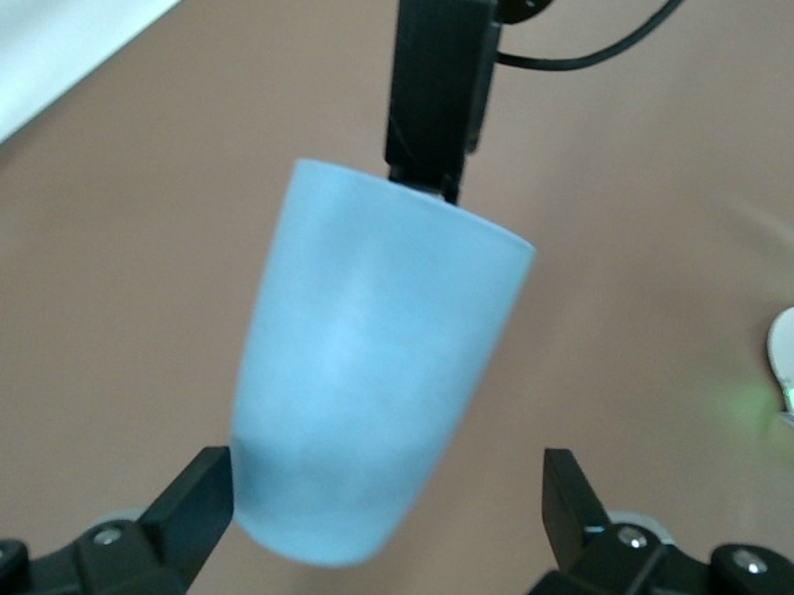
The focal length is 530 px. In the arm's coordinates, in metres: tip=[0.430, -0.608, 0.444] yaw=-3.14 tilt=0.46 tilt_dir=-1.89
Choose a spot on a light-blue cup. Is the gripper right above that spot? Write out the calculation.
Light-blue cup: pixel (390, 287)
Where the gripper would land: (387, 480)
Offset right in the image ≈ -0.005 m
Offset up in the image ≈ 0.042 m
Image right, in the arm's axes = (cos(yaw), sin(yaw)) = (cos(-3.14), sin(-3.14)) = (-1.000, -0.002)
Image up, in the arm's axes = (-sin(yaw), cos(yaw)) = (0.002, -1.000)
Move = offset right × image right + offset up × image up = -0.005 × (-1.000, -0.002) + 0.042 × (0.002, -1.000) = (0.005, -0.042) m
New position = tip + move = (0.430, -0.608) + (0.005, -0.042) = (0.435, -0.650) m
Length of the move = √(0.005² + (-0.042)²) = 0.042 m
Lined up (within 0.02 m)? 0.042 ≥ 0.02, so no
